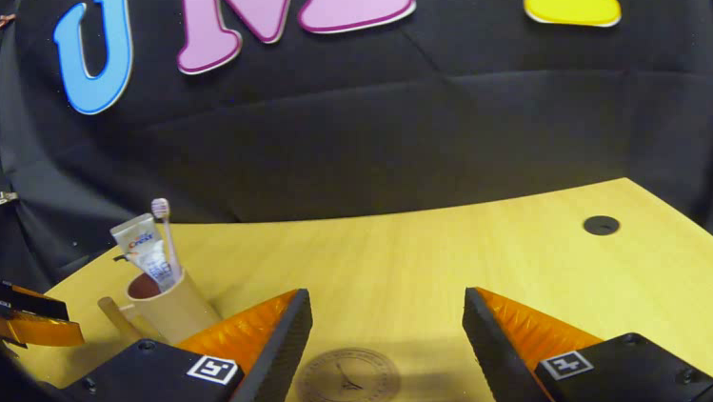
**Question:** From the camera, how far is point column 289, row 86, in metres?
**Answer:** 0.400 metres.

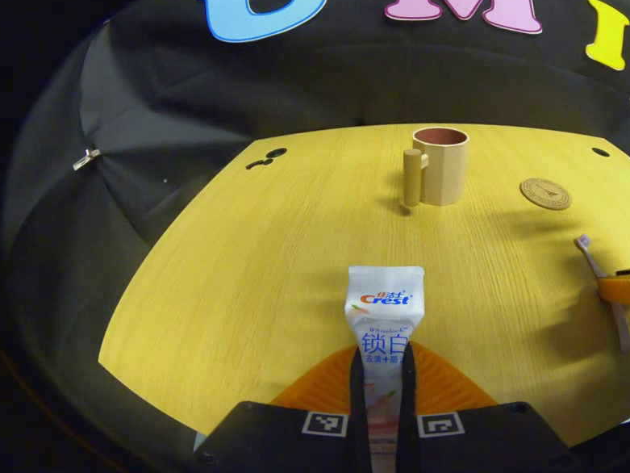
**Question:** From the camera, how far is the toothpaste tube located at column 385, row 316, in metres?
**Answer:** 0.132 metres.

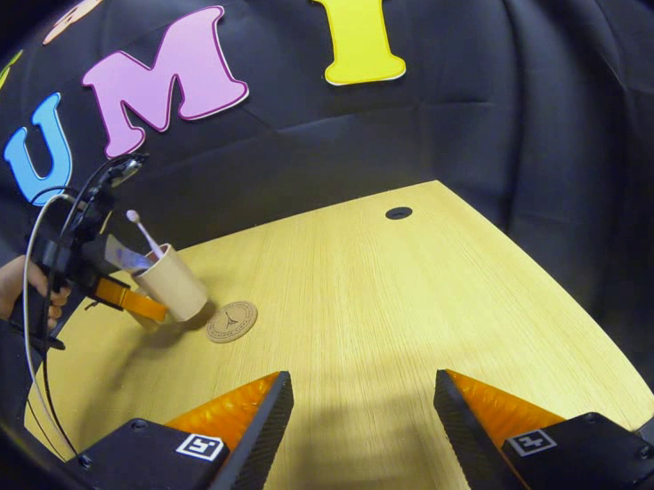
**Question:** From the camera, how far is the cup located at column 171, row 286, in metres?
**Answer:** 0.338 metres.

